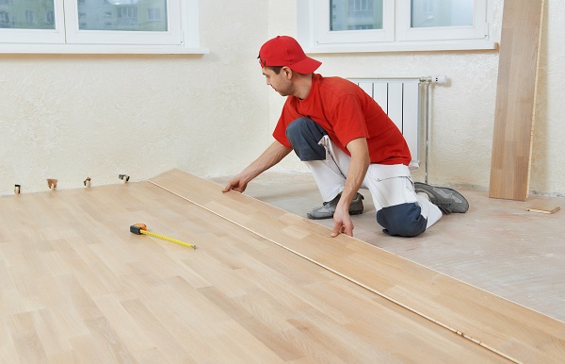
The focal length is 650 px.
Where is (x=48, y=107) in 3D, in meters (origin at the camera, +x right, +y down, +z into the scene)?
(-1.51, -0.48, 4.18)

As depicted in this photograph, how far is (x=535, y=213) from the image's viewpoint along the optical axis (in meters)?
3.53

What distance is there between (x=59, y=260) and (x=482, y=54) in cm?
284

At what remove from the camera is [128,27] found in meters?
4.52

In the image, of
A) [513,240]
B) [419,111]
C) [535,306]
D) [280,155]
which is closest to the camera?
[535,306]

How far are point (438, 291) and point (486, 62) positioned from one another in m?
2.34

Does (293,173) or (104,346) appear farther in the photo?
(293,173)

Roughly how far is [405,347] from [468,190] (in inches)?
102

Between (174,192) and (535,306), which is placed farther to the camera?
(174,192)

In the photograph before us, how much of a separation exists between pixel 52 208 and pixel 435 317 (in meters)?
2.41

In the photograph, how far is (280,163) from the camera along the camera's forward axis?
4.95 metres

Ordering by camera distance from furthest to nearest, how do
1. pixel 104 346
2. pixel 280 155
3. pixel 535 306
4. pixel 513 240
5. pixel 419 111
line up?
pixel 419 111
pixel 280 155
pixel 513 240
pixel 535 306
pixel 104 346

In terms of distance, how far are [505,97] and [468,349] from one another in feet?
8.03

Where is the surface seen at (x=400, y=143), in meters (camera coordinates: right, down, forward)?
(0.60, -0.19, 3.26)

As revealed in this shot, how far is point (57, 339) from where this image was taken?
187 cm

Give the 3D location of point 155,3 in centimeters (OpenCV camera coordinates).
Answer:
(-90, -127, 461)

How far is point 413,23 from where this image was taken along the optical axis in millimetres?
4402

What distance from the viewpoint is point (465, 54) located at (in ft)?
13.6

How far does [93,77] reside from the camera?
4.29 meters

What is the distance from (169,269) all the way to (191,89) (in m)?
2.38

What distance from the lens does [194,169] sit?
4.76 meters

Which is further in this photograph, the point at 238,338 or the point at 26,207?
the point at 26,207

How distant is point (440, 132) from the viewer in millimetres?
4297
